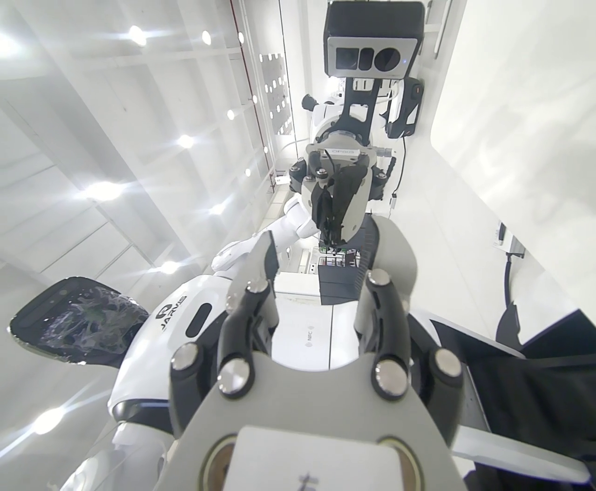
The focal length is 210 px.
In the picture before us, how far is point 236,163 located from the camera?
20.825ft

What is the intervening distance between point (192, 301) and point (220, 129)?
6.453 metres

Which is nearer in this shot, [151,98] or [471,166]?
[471,166]

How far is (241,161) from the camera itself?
6596mm

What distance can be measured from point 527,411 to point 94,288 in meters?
1.045

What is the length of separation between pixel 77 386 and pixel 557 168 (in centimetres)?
538.7

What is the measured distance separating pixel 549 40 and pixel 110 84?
18.409ft

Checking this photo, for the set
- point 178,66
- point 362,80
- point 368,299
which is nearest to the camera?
point 368,299

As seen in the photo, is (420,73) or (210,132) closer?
(420,73)

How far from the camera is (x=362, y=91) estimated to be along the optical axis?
204 millimetres

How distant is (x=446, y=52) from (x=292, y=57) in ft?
18.716

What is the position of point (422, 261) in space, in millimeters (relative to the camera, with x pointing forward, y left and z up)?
(2319, -1189, -357)

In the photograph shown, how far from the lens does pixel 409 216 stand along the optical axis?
282.7cm

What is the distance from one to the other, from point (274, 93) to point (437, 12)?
5.917 metres

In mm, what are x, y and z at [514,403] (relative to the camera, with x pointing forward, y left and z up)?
(479, -459, -403)

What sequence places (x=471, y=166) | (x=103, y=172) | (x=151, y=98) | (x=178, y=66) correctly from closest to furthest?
1. (x=471, y=166)
2. (x=103, y=172)
3. (x=151, y=98)
4. (x=178, y=66)

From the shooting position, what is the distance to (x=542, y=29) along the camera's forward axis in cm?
26.2

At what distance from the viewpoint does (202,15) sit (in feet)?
16.449

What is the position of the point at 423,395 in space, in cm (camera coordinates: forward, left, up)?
(6.2, -3.2, -4.9)

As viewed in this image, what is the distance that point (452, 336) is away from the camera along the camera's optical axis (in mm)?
507

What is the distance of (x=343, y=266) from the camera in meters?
5.171

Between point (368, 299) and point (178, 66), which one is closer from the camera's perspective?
point (368, 299)

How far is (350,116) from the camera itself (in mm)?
229
